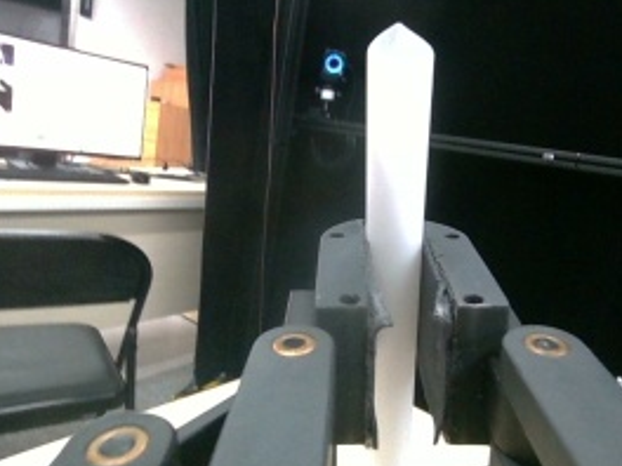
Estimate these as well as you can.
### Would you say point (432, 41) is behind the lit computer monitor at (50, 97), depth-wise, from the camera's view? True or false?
false

